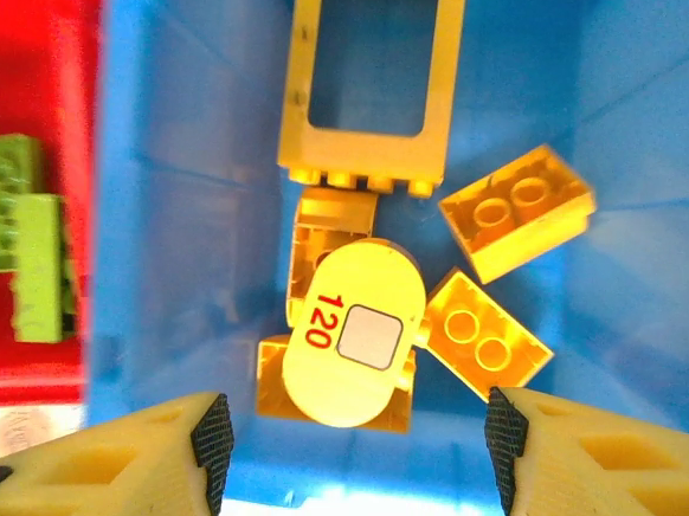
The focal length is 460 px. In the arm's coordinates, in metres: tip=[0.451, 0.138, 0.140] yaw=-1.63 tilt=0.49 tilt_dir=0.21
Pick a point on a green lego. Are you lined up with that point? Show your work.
Green lego: pixel (6, 161)
Spot straight below the gripper: (381, 350)
Error right in the image ~ -0.178 m
Error up in the image ~ 0.078 m
Image right, in the arm's axes = (cos(yaw), sin(yaw)) = (cos(-1.63), sin(-1.63)) = (-0.059, -0.998)
Image up, in the arm's axes = (-sin(yaw), cos(yaw)) = (0.998, -0.059)
Move = error right * image right + error up * image up = -0.178 * (-0.059, -0.998) + 0.078 * (0.998, -0.059) = (0.088, 0.173) m
Goal = tip + move = (0.451, 0.138) + (0.088, 0.173) = (0.539, 0.311) m
Length of the move = sqrt(0.088**2 + 0.173**2) = 0.194 m
Lined up (within 0.02 m)? 0.194 >= 0.02, so no
